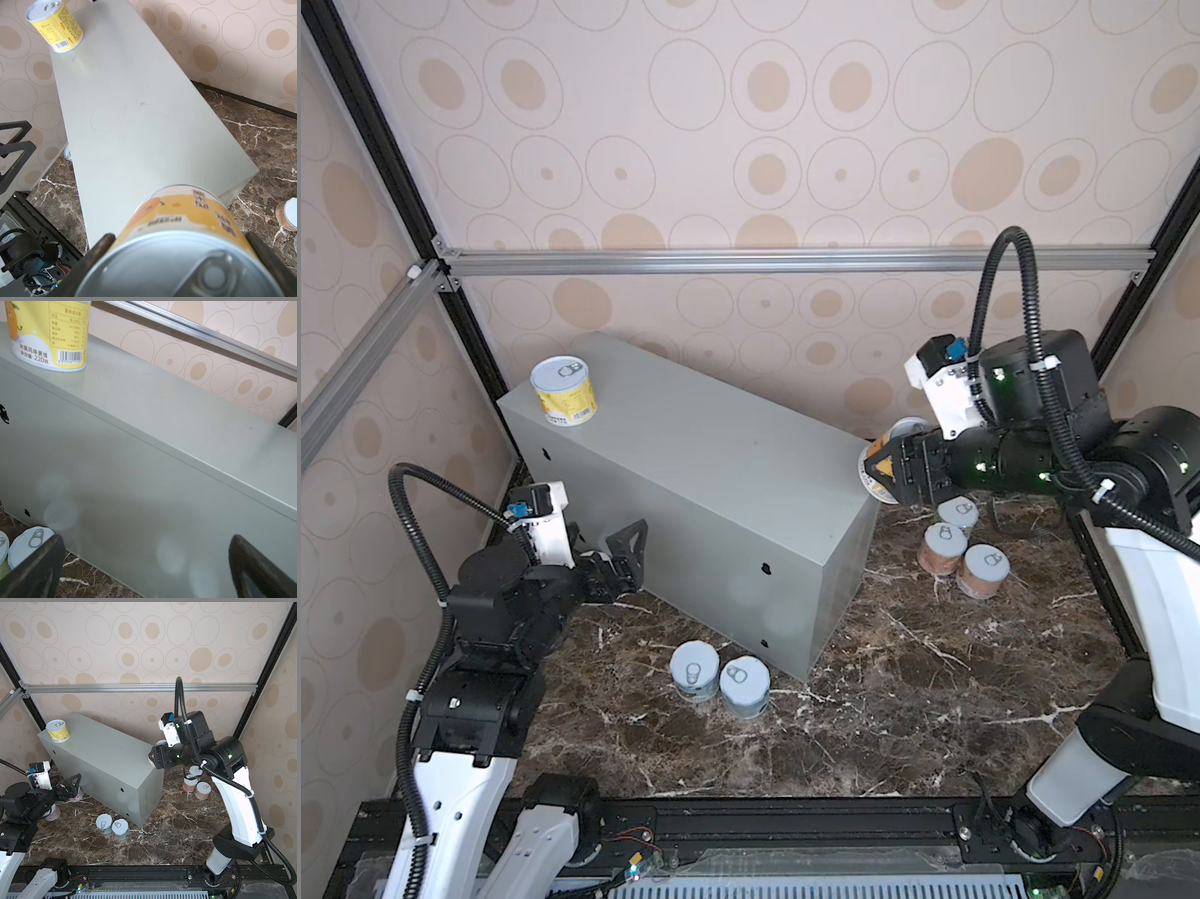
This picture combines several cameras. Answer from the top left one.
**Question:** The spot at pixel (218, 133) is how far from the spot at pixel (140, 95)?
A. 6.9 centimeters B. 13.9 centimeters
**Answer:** B

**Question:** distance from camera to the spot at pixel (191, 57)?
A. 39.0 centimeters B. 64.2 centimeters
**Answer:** B

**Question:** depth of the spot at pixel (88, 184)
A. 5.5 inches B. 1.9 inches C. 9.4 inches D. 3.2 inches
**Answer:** C

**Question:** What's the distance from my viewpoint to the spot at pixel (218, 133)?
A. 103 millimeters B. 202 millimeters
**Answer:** B

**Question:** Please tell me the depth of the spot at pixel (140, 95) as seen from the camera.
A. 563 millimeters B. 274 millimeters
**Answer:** B

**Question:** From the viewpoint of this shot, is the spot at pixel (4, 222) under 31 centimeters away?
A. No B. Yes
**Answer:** A

